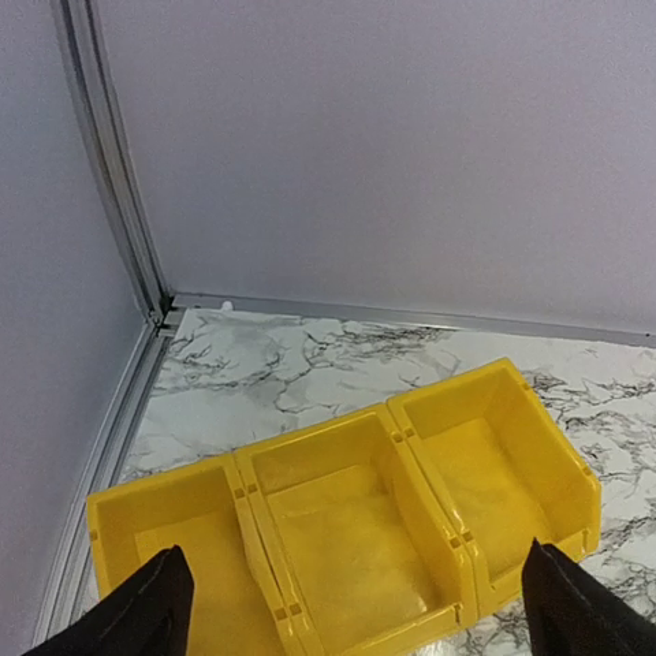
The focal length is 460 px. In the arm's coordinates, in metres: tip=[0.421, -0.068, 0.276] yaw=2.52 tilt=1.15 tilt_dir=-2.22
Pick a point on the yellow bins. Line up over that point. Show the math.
Yellow bins: at (358, 520)
Where the gripper would land: (339, 644)
Offset right in the picture ≈ 0.015 m
Offset up in the picture ≈ 0.105 m
Picture right, in the arm's axes = (cos(yaw), sin(yaw)) = (cos(2.52), sin(2.52)) = (-0.813, 0.582)
Picture up, in the arm's axes = (-sin(yaw), cos(yaw)) = (-0.582, -0.813)
Move = offset right * picture right + offset up * picture up = 0.015 * (-0.813, 0.582) + 0.105 * (-0.582, -0.813) = (-0.073, -0.077) m
New position = tip + move = (0.421, -0.068) + (-0.073, -0.077) = (0.348, -0.145) m
Length of the move = sqrt((-0.073)^2 + (-0.077)^2) = 0.106 m
Lined up already (within 0.02 m)? 0.106 >= 0.02, so no
